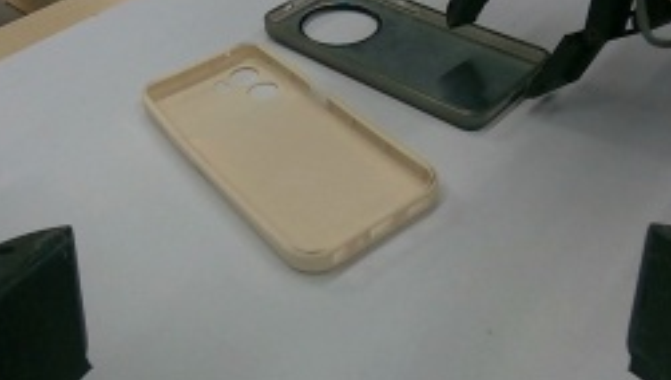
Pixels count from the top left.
Input: Camera-to-beige case at [292, 159] range? [centimetres] Return JSON.
Output: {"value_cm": 29.2}
Input: Which is closer to where the photo was taken from, the spot at pixel [282, 341] or the spot at pixel [541, 1]? Return JSON.
Output: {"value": "spot at pixel [282, 341]"}
Input: From where the camera sits, does the spot at pixel [44, 137] lie nearer than the spot at pixel [25, 343]? Return JSON.
Output: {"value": false}
Input: For this image, is the camera closer to the spot at pixel [442, 153] or not, when compared with the spot at pixel [423, 54]? Return JSON.
Output: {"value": true}
Input: Compute the depth of the grey case at [383, 44] in camera coordinates. [centimetres] Return JSON.
Output: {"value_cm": 36.4}
Input: How far back from the lens is the spot at pixel [268, 228]? [centimetres] Return JSON.
Output: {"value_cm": 24.9}
